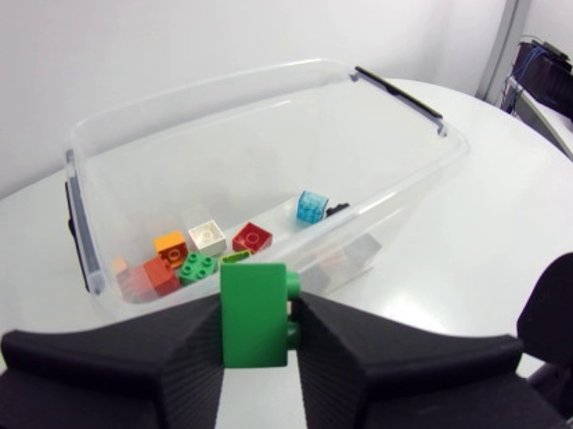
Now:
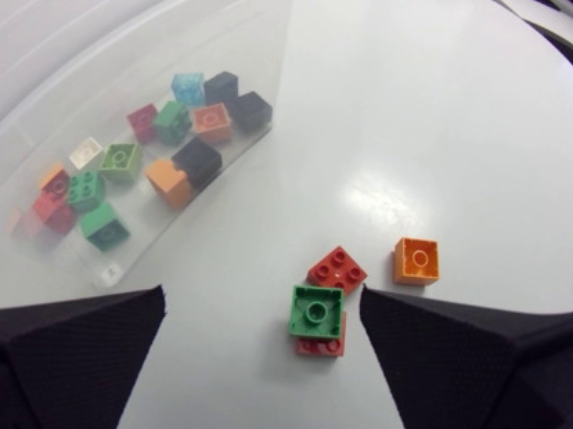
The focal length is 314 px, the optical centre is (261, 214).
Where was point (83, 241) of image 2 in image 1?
hidden
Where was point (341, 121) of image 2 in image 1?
[427, 274]
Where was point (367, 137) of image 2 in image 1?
[444, 294]
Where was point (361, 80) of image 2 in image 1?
[449, 238]
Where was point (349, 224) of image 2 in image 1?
hidden
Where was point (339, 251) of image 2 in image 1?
hidden
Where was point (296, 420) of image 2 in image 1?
out of view
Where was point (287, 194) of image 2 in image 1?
hidden
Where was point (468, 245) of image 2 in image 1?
hidden
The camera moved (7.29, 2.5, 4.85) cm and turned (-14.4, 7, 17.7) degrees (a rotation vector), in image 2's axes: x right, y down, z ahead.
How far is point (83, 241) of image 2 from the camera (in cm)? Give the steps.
Match in image 1: hidden, so can't triangulate
Depth by eye ≈ 17.5 cm
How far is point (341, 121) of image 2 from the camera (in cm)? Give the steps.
Match in image 1: (427, 274)
Lens distortion: too large to triangulate
Depth by eye ≈ 30.7 cm
